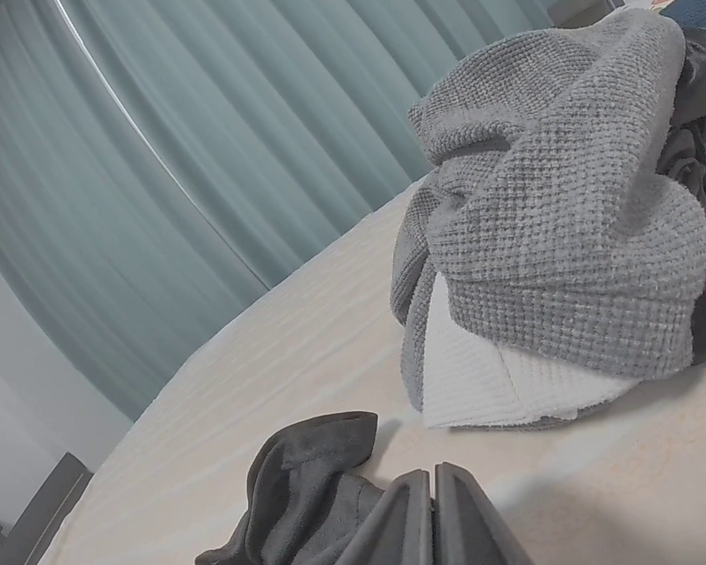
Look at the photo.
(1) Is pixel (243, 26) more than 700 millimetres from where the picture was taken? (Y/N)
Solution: Y
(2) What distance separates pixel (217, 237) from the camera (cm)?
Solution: 150.9 centimetres
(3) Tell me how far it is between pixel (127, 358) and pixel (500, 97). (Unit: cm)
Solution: 232.8 centimetres
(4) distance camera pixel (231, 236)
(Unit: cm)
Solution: 150.2 centimetres
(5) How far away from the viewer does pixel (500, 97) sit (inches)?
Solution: 5.9 inches
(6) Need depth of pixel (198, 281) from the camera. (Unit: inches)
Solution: 63.5 inches
